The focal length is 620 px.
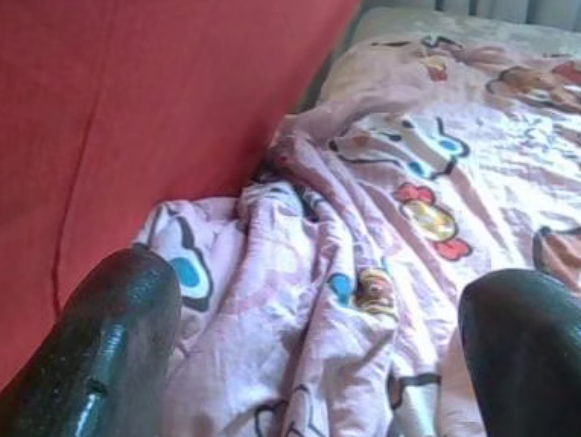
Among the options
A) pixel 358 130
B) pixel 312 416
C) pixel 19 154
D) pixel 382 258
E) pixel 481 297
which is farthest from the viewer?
pixel 358 130

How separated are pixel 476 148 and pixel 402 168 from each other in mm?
159

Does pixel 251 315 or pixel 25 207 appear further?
pixel 251 315

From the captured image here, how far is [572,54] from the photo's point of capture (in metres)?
1.35

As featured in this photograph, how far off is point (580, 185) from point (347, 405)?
1.821 ft

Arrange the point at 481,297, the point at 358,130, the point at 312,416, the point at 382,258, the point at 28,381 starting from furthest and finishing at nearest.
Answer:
the point at 358,130 > the point at 382,258 > the point at 312,416 > the point at 481,297 > the point at 28,381

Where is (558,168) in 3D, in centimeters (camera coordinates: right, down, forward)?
(37.4, -6.9, 87.6)

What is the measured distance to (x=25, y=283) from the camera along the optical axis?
215mm

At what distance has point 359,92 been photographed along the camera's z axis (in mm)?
999

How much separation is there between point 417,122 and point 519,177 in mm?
170

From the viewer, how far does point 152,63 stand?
0.26m

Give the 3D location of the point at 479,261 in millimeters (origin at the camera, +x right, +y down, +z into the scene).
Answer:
(207, 48, 681)

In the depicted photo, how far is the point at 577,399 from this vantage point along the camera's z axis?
6.7 centimetres

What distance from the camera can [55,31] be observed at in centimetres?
17.1

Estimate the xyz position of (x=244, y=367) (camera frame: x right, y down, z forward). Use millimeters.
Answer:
(-32, 102, 415)

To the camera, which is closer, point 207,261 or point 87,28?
point 87,28

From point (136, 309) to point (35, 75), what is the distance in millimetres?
115

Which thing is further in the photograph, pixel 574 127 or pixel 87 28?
pixel 574 127

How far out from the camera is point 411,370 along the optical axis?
50.3 cm

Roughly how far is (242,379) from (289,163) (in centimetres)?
42.6

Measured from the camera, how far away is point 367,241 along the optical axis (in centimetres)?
61.0

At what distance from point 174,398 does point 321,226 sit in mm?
266

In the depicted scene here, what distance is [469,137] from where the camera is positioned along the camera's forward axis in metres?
0.93
